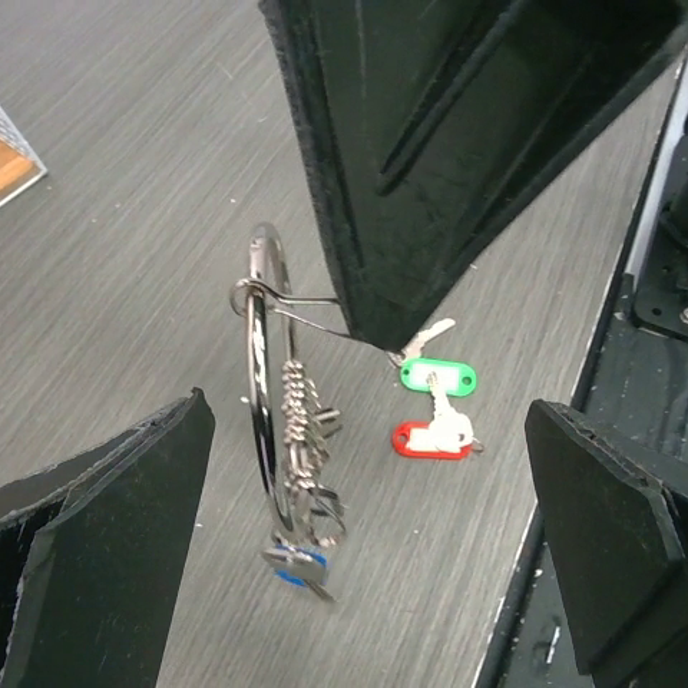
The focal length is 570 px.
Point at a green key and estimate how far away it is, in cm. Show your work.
Pixel: (456, 376)
Edge pixels: (402, 372), (476, 381)
Size in the image = sqrt((476 - 402)^2 + (381 - 372)^2) = 75 px
True size: about 4.8 cm
Depth = focal length * true size / size in the image = 570 * 4.8 / 75 = 36.5 cm
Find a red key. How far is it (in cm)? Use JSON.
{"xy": [414, 443], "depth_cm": 34.0}
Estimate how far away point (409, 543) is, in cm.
31.5
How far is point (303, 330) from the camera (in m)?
0.383
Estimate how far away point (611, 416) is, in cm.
34.9
